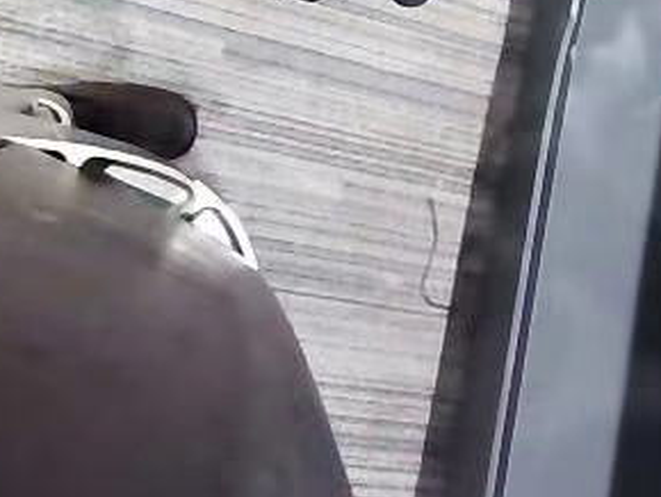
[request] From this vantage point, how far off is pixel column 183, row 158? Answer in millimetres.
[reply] 592 millimetres
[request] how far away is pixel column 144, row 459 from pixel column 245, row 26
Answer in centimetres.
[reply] 53 centimetres
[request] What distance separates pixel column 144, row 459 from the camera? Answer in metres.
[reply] 0.11 metres
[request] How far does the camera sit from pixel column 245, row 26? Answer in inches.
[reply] 23 inches
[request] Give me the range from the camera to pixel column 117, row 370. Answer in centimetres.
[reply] 12 centimetres
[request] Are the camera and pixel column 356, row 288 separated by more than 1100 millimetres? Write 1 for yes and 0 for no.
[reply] 0
